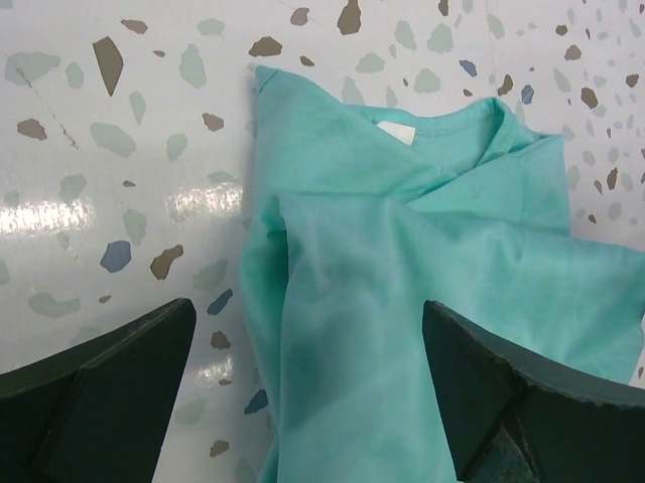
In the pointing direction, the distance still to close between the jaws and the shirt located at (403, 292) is 1.5 inches.
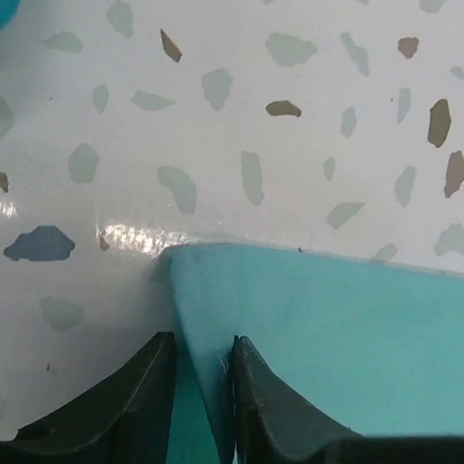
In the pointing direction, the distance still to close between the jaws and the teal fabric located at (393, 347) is 0.7 inches.
